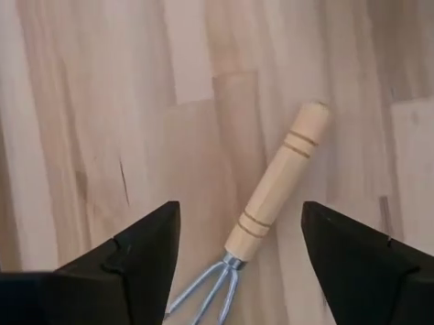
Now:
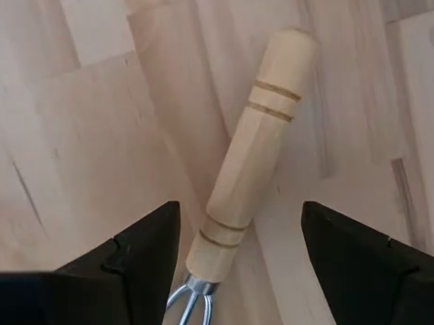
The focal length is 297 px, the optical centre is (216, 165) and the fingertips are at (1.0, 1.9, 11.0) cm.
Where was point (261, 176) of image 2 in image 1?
[285, 192]
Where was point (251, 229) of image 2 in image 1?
[273, 227]
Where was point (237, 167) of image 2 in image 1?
[270, 184]
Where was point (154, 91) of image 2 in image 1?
[221, 126]
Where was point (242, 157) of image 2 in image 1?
[274, 178]
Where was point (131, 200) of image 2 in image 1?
[193, 195]
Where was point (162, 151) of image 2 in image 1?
[220, 166]
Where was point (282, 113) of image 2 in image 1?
[303, 152]
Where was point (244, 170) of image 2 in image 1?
[274, 185]
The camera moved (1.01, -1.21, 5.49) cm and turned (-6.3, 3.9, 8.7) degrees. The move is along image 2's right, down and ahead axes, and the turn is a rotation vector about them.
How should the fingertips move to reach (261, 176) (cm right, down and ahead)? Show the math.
In image 1: (285, 192)
Lens distortion: small
With the camera's turn undone = (285, 192) rotated by (6.3, -3.9, -8.7) degrees = (265, 150)
Parallax in y = 150 - 176 = -26 px
Pixels from centre = 150 - 165 = -15 px
Depth = (focal length · move down - pixels from centre · move ahead) / parallax = (297 · (-1.21) - (-15) · 5.49) / (-26) = (-359.37 - (-82.35)) / (-26) = -277.02 / (-26) = 10.7 cm
Right of the camera = (x - centre x) · depth / focal length = (261 - 216) · 10.7 / 297 = 1.6 cm
Down from the camera = (y - centre y) · depth / focal length = (176 - 165) · 10.7 / 297 = 0.4 cm
From the fingertips = (right, down, depth) - fingertips = (1.6, 0.4, 10.7) - (1.0, 1.9, 11.0) = (0.6, -1.5, -0.3) cm
Is that point where the fingertips would close? maybe
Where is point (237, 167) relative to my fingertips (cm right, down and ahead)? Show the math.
In image 1: (270, 184)
Lens distortion: small
With the camera's turn undone = (270, 184) rotated by (6.3, -3.9, -8.7) degrees = (249, 145)
Parallax in y = 145 - 167 = -22 px
Pixels from centre = 145 - 165 = -20 px
Depth = (focal length · move down - pixels from centre · move ahead) / parallax = (297 · (-1.21) - (-20) · 5.49) / (-22) = (-359.37 - (-109.8)) / (-22) = -249.57 / (-22) = 11.3 cm
Right of the camera = (x - centre x) · depth / focal length = (237 - 216) · 11.3 / 297 = 0.8 cm
Down from the camera = (y - centre y) · depth / focal length = (167 - 165) · 11.3 / 297 = 0.1 cm
From the fingertips = (right, down, depth) - fingertips = (0.8, 0.1, 11.3) - (1.0, 1.9, 11.0) = (-0.2, -1.8, 0.3) cm
Is that point where the fingertips would close? maybe
